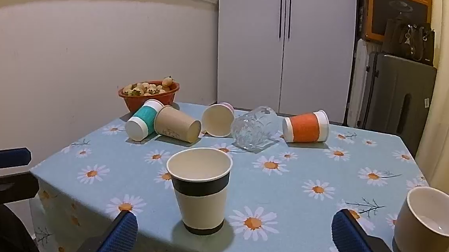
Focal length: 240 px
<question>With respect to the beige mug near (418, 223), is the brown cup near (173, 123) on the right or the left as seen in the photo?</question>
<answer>left</answer>
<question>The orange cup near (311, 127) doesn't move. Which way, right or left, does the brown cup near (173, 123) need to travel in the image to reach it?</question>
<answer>right</answer>
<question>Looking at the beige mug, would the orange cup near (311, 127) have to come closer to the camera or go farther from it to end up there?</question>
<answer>closer</answer>
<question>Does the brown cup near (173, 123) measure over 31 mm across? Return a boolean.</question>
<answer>True</answer>
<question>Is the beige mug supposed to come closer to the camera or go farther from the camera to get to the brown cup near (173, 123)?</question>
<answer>farther</answer>
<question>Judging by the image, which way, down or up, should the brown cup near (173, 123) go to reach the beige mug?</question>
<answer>down</answer>
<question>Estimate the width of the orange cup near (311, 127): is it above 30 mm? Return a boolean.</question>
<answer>True</answer>
